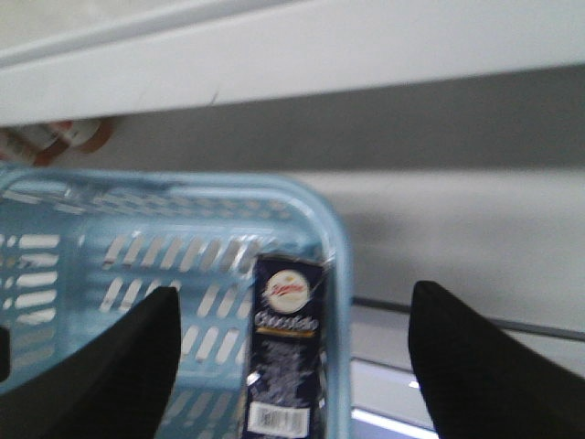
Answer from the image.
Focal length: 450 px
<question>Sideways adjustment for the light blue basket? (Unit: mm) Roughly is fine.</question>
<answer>175 mm left</answer>
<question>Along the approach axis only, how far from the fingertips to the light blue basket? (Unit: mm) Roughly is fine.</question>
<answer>268 mm</answer>
